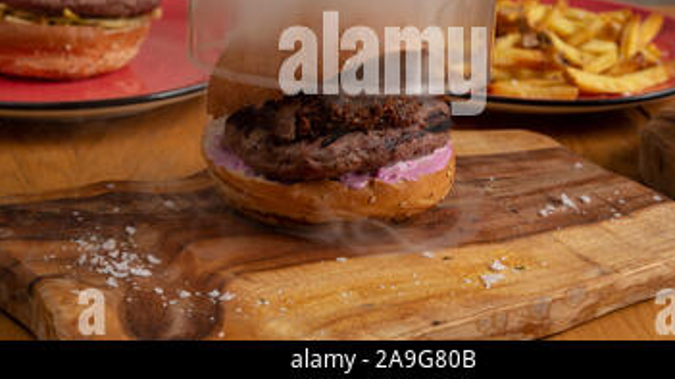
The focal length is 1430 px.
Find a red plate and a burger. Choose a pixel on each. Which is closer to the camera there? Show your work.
Red plate: pixel (670, 41), depth ≈ 91.3 cm
Burger: pixel (325, 152), depth ≈ 61.0 cm
Depths: 61.0 < 91.3
Answer: burger
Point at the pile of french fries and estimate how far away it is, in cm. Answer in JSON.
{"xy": [574, 50], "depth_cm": 82.2}
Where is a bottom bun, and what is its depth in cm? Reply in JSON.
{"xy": [329, 197], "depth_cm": 61.7}
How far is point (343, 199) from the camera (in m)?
0.62
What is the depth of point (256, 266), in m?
0.60
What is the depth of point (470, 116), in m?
0.80
